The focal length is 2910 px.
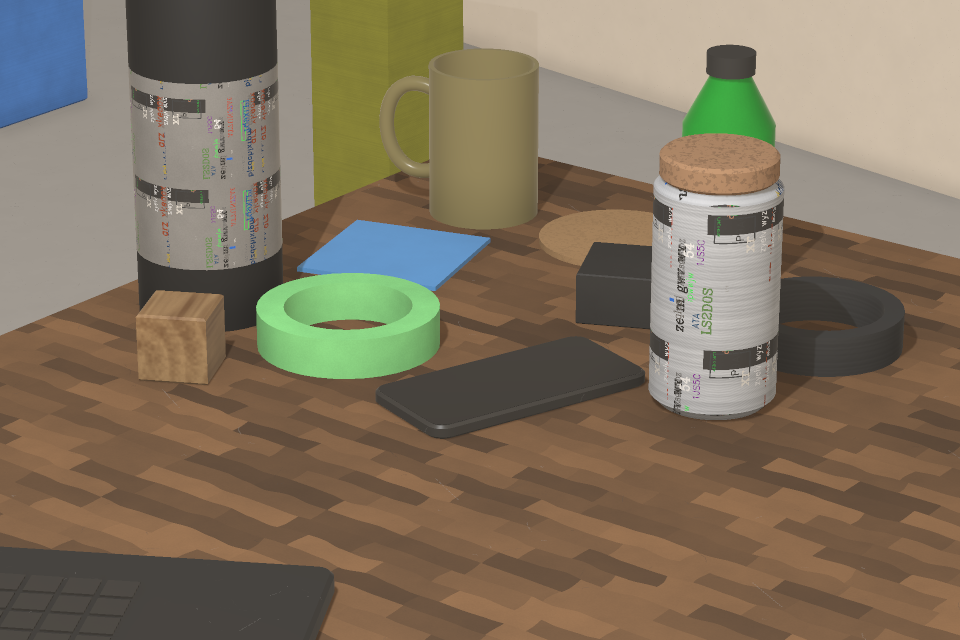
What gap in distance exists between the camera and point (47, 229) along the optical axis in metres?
4.467

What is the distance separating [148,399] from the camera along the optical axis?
64.73 inches

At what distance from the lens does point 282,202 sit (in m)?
4.583

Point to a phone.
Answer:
[509,386]

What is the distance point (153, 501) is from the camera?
1.520m

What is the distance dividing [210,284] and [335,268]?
0.125m

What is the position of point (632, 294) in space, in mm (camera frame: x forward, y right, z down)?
(1737, 91, -15)

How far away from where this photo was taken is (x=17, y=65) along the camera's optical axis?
4.922 meters

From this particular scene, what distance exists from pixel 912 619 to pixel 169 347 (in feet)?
1.579

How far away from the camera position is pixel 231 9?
5.475 ft

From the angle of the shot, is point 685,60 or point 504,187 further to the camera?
point 685,60

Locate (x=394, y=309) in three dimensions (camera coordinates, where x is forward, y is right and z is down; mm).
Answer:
(1743, -51, -6)

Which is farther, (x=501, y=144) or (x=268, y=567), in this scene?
(x=501, y=144)

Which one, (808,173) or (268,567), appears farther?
(808,173)

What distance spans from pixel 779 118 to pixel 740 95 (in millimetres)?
3122

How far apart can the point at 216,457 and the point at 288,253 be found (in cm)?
31.5

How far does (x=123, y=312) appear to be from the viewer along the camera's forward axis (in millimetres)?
1768

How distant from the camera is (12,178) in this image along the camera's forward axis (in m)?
4.689
